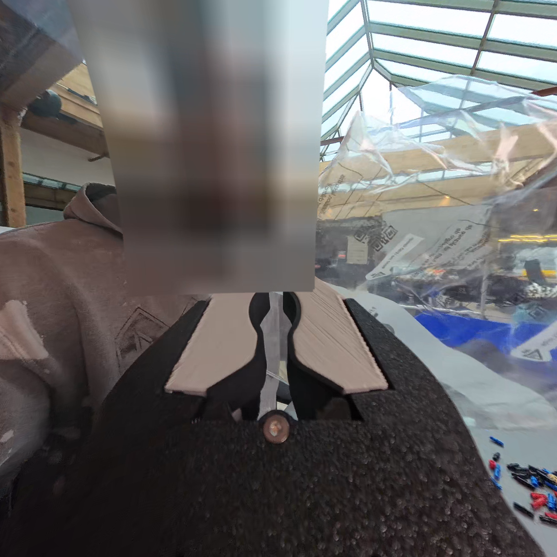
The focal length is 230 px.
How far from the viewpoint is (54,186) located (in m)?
4.670

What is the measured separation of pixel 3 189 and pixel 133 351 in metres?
4.481

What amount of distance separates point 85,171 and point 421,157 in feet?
21.107

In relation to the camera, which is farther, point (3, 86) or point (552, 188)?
point (3, 86)

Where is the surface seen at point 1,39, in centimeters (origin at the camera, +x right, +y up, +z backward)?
(-273.3, 235.3, -230.4)

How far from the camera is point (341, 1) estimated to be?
13.604 ft

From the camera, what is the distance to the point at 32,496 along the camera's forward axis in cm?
24.6

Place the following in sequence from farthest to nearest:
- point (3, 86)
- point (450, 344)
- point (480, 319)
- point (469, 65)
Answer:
point (469, 65)
point (3, 86)
point (450, 344)
point (480, 319)

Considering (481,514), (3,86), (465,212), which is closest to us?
(481,514)

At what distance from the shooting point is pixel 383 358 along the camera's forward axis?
72 millimetres

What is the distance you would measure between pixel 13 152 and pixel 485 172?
15.570ft

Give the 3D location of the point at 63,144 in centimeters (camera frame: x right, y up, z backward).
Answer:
(-407.6, 253.9, -442.2)

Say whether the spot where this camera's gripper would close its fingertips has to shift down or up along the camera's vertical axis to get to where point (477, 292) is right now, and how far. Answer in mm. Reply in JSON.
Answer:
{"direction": "down", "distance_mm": 25}

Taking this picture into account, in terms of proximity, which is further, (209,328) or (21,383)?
(21,383)

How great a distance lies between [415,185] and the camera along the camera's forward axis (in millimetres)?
204

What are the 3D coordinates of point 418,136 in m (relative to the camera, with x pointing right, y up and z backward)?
(0.219, 0.222, -0.365)

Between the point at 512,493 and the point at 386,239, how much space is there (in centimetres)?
34.8

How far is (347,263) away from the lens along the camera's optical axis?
221 mm

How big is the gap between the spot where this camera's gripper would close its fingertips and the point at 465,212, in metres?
0.157

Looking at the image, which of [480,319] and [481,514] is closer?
[481,514]

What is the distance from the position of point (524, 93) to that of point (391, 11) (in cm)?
647.1

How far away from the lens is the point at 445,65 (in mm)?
4826

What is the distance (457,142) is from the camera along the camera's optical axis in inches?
7.84

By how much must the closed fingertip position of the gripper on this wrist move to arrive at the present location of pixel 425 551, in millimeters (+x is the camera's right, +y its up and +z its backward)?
(23, -58, 116)

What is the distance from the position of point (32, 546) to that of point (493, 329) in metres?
0.222

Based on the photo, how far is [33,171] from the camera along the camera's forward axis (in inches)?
160.50

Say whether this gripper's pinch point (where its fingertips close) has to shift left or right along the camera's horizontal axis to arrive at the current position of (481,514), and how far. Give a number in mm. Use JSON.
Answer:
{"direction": "right", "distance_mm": 37}
